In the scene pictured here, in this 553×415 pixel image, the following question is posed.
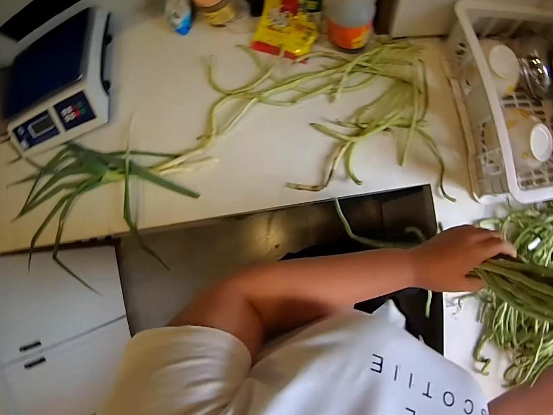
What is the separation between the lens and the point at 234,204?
0.62 metres

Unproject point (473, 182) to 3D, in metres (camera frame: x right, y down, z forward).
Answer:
(0.375, -0.049, 0.541)

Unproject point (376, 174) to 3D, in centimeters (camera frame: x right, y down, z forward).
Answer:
(18.4, -6.1, 58.0)

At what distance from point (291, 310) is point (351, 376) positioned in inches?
5.67

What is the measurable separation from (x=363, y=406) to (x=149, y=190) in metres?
0.59

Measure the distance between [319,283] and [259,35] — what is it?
51.1cm

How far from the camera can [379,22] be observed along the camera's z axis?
531 mm

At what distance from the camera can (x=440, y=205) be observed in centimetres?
54.8

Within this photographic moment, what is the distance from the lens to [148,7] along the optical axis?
654 millimetres

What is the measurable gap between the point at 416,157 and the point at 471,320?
0.34 metres

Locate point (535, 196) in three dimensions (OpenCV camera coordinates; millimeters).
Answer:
(399, -20, 388)

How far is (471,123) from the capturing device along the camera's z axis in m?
0.52

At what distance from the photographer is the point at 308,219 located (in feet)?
4.47

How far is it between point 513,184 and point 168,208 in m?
0.63

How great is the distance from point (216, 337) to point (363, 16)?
53.0 cm

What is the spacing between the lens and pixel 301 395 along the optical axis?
0.19m

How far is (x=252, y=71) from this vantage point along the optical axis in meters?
0.63

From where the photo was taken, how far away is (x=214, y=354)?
227mm
